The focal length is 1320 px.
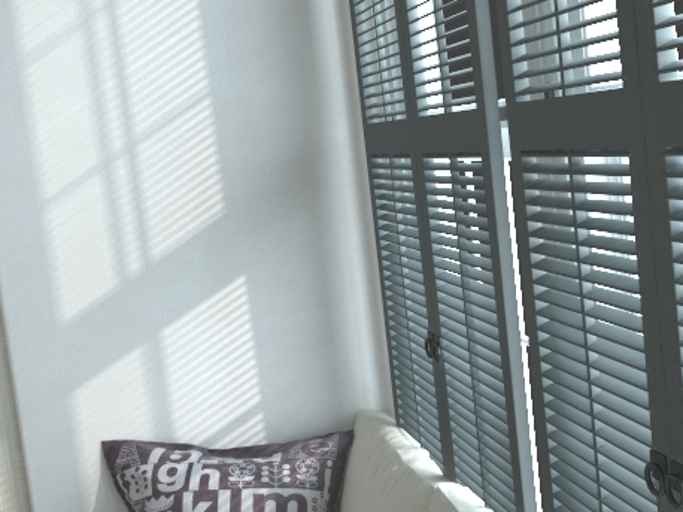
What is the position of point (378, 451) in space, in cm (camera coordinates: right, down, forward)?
(7, 39, 260)

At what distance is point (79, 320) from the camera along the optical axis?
109 inches

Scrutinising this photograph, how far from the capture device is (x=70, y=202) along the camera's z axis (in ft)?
9.00

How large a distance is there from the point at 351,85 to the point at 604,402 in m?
1.45

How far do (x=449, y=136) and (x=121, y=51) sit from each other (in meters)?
0.98

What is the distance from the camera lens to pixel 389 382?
2.85m

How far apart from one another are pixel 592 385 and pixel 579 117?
1.01 ft

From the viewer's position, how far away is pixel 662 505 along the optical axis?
4.48 ft

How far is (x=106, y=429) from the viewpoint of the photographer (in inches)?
110

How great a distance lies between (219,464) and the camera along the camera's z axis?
272 cm

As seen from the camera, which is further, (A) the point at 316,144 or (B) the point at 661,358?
(A) the point at 316,144

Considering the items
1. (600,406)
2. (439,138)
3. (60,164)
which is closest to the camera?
(600,406)

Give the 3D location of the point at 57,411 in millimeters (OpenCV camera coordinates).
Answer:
(-604, 329, 2768)

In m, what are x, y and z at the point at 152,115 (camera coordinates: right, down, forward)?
(-0.39, -0.29, 2.76)

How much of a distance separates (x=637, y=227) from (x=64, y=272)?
5.43 feet

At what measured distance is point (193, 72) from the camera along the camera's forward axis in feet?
9.08

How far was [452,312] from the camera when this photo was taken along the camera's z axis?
217cm

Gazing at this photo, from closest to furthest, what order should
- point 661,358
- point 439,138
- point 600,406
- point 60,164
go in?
1. point 661,358
2. point 600,406
3. point 439,138
4. point 60,164

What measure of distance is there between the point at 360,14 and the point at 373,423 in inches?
32.6

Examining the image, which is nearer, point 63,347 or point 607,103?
point 607,103

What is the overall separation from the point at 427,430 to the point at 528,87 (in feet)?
3.02

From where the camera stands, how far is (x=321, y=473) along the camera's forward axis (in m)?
2.72

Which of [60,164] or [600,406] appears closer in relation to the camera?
[600,406]
